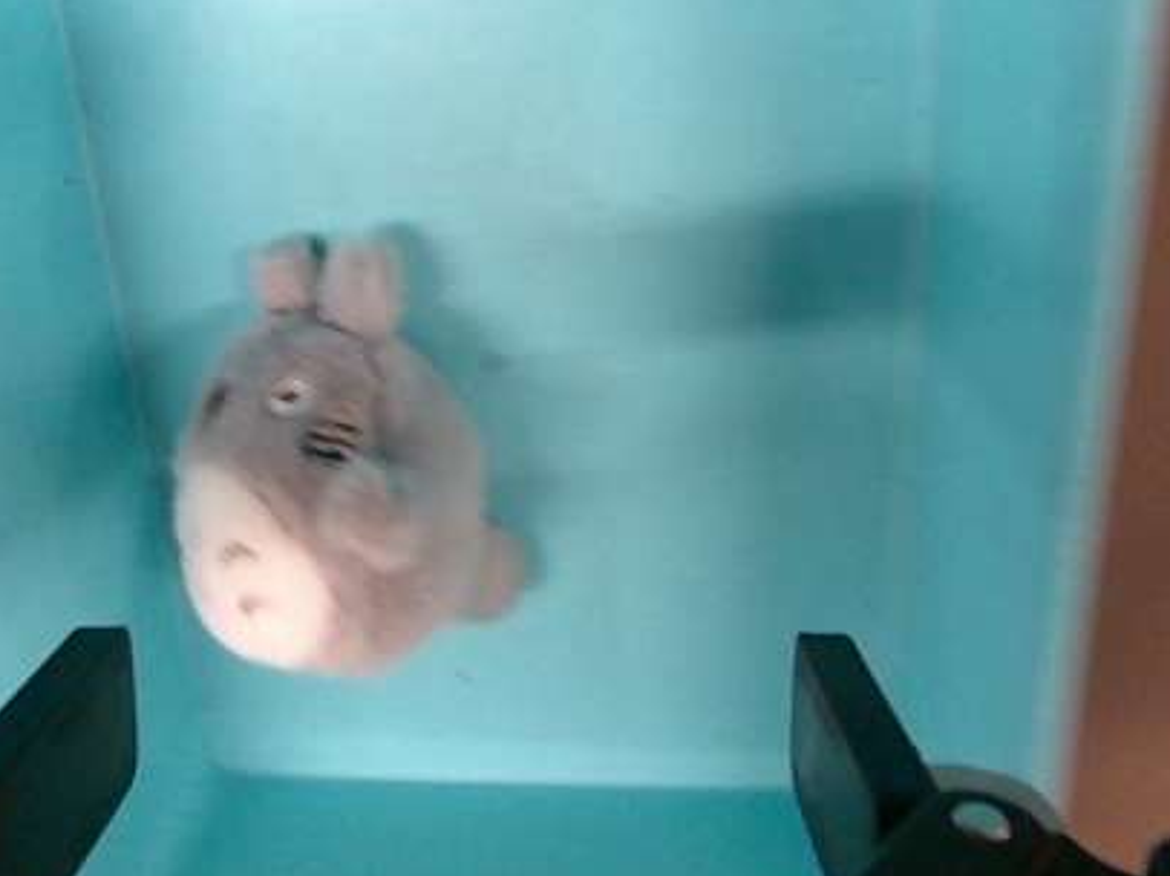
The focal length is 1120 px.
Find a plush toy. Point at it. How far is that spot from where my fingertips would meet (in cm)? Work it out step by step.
Where the fingertips would meet: pixel (463, 696), depth ≈ 16.4 cm
Plush toy: pixel (329, 485), depth ≈ 25.1 cm
Forward = object depth − fingertip depth = 25.1 − 16.4 = 8.7 cm
Right of the fingertips ≈ -3.5 cm
Down from the fingertips ≈ -1.5 cm
Straight-line distance = √(forward² + right² + down²) = √(8.7² + (-3.5)² + (-1.5)²) = 9.5 cm
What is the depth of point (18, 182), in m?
0.271
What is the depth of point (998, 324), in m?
0.238
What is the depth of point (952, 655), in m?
0.279
